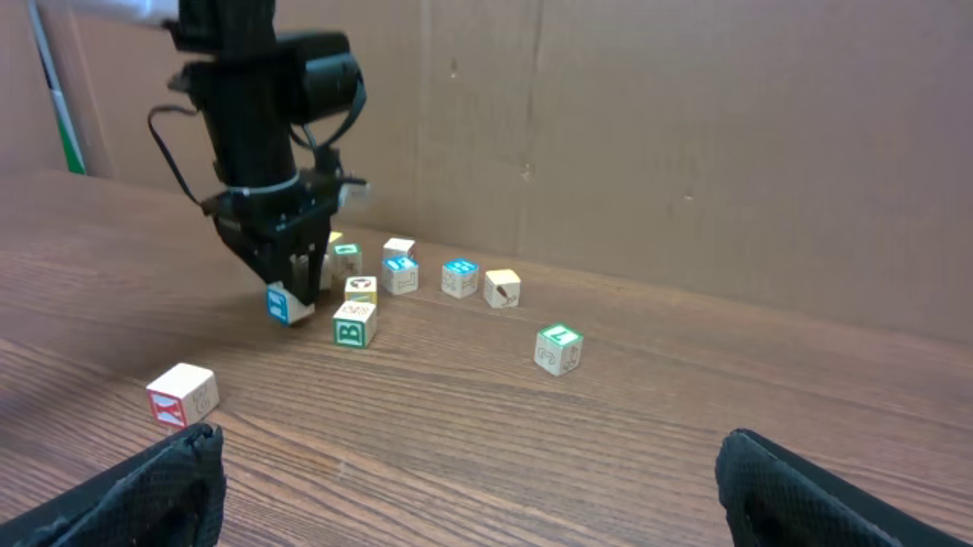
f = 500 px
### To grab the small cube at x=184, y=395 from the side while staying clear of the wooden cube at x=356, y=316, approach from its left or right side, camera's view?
left

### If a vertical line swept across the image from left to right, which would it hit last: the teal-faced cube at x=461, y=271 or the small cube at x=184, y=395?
the teal-faced cube

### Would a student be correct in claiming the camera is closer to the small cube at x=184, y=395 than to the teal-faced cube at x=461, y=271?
yes

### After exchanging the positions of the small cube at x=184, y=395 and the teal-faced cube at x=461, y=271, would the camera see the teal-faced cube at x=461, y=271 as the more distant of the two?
no

